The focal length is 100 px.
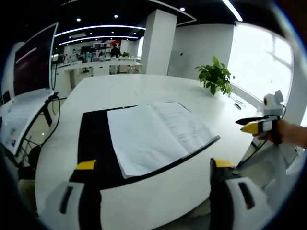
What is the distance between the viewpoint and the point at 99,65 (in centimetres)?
184.3

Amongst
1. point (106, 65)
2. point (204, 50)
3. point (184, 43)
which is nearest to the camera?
point (106, 65)

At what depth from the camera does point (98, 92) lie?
0.55 m

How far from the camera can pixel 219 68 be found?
0.74 meters

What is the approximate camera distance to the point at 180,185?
7.39 inches

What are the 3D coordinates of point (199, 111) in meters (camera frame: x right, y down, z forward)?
(0.241, -0.016, 0.514)

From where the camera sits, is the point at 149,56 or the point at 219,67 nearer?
the point at 219,67

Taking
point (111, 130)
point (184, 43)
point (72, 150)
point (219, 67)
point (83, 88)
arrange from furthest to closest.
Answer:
point (184, 43) > point (219, 67) > point (83, 88) > point (111, 130) > point (72, 150)

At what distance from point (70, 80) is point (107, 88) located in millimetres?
2836

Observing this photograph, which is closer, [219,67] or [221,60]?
[219,67]

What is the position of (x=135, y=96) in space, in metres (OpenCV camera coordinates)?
(-0.104, -0.102, 0.554)

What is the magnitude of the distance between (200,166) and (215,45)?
3.10 metres

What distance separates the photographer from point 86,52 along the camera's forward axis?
364.6cm

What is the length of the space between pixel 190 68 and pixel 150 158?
10.819ft

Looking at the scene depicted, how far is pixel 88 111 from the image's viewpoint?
14.63 inches

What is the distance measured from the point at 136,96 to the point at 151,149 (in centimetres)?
35.6

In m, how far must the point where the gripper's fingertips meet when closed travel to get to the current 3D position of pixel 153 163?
0.13

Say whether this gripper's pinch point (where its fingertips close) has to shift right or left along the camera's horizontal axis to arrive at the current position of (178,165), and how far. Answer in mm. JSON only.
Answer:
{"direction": "right", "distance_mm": 59}

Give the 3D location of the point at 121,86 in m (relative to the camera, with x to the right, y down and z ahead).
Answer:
(-0.237, -0.201, 0.670)

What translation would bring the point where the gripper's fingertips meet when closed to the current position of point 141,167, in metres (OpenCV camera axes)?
(-0.035, 0.068, 0.100)

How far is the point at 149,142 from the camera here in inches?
11.23

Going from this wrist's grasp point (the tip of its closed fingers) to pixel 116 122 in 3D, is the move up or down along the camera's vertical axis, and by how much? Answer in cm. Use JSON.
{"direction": "up", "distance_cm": 3.0}

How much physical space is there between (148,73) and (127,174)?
2948 millimetres

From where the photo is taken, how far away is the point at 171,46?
8.485 ft

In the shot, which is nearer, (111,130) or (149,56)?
(111,130)

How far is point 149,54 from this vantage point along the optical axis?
8.110 ft

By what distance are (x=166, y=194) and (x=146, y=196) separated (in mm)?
42
